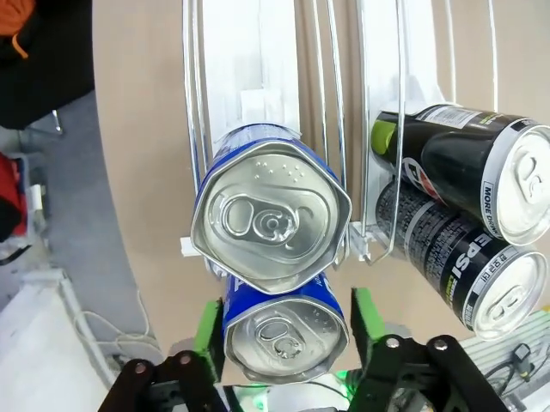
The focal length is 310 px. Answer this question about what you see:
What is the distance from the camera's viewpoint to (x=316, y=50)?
0.210m

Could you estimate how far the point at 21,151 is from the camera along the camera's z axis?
1045 mm

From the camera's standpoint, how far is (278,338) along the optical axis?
11.5 cm

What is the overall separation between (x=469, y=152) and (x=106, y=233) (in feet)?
4.441

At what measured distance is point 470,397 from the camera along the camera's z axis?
66 millimetres

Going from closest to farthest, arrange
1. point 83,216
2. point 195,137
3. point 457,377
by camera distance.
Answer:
1. point 457,377
2. point 195,137
3. point 83,216

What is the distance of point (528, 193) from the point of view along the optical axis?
3.96 inches

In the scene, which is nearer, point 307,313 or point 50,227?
point 307,313

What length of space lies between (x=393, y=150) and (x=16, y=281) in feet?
6.035

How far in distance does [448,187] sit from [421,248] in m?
0.050

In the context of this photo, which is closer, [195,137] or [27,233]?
[195,137]

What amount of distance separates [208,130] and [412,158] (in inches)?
5.68

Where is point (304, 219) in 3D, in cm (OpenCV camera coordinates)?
(1.0, 0.3, 10.1)

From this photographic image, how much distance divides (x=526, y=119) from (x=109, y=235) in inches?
54.16

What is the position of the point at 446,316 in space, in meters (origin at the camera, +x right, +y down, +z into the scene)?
(0.201, 0.124, 0.315)

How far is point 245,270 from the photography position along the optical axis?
0.104m

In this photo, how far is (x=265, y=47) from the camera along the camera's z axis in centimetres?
20.5

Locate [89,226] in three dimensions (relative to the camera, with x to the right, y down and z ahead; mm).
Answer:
(-799, 66, 1181)

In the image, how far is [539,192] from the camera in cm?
10.1

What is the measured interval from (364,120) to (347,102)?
0.019 m

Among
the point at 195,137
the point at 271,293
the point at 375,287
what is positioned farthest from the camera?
the point at 375,287

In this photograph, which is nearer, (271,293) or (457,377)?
(457,377)

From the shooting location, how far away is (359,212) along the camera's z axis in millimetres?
256
